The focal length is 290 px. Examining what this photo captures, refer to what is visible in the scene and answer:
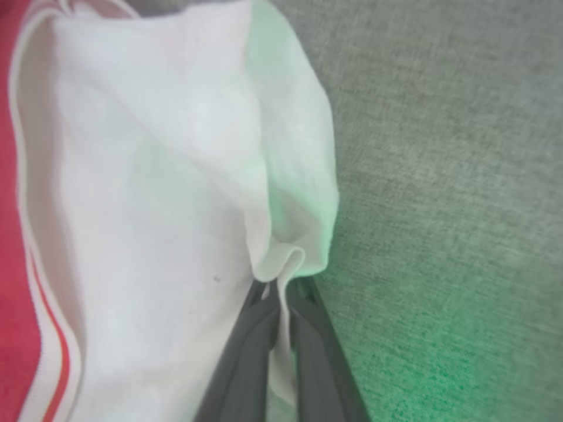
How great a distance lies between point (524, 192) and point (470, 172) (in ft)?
0.05

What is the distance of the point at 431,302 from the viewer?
0.09 metres

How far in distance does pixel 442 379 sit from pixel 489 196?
55mm

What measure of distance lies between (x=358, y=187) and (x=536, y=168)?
4.7 cm

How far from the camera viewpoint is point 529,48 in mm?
76

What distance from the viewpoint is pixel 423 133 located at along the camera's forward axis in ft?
0.27

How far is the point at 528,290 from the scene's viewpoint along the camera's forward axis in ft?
0.26

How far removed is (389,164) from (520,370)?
2.80 inches

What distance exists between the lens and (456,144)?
80mm

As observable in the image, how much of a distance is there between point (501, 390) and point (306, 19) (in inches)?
4.84

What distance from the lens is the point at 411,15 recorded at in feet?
0.26

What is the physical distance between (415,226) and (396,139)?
25 mm

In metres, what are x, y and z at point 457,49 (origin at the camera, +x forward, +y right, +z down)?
(0.079, 0.048, -0.044)

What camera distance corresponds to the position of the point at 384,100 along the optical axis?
83 millimetres

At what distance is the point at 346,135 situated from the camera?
8.4 centimetres

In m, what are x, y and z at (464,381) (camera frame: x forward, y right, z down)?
(0.085, 0.054, 0.050)

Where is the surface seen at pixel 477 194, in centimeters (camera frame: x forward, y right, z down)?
(8.0, 5.4, -0.4)

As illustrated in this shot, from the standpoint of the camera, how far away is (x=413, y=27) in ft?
0.26
